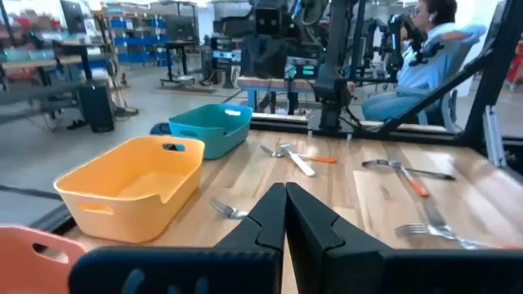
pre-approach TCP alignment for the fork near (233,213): Left 0.06 m, then down 0.18 m
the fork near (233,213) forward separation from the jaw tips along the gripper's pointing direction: 0.26 m
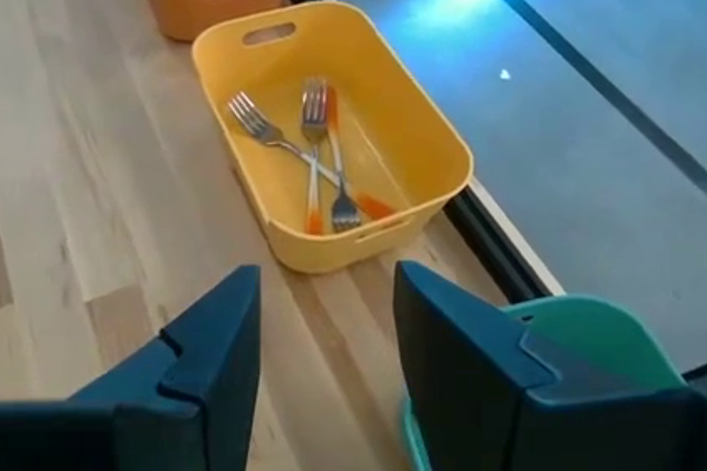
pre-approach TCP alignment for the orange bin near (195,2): Left 0.08 m, then up 0.04 m
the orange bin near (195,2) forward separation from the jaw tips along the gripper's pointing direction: 0.41 m
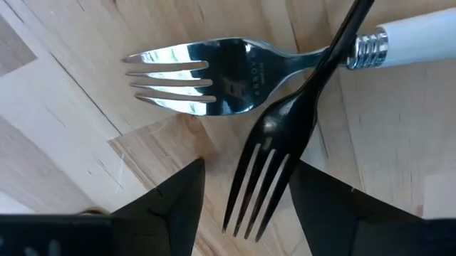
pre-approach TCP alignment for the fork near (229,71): Left 0.01 m, then up 0.05 m
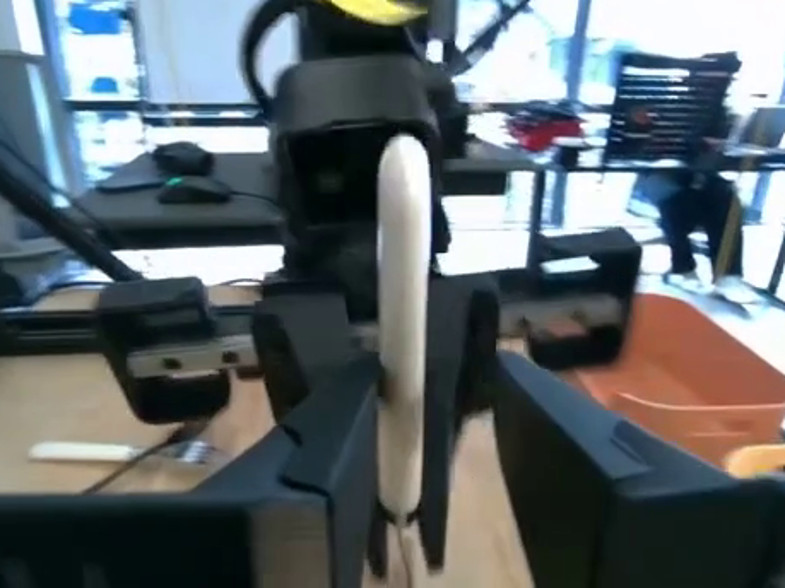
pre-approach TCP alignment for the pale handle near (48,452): Left 0.28 m, then down 0.23 m
